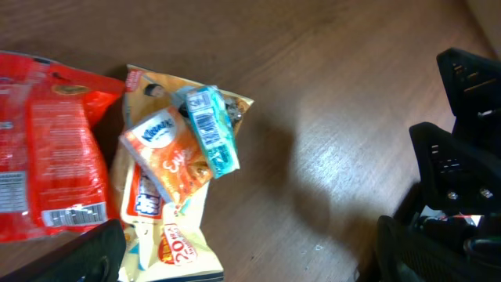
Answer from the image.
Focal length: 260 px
**Turning the camera which way, right or left, would succeed in moving the orange pack at (164, 153) toward the centre of the frame?**
left

**To close the horizontal gap between the orange pack at (164, 153) and the gripper by moving only the orange pack at (164, 153), should it be shifted right or left?**
right

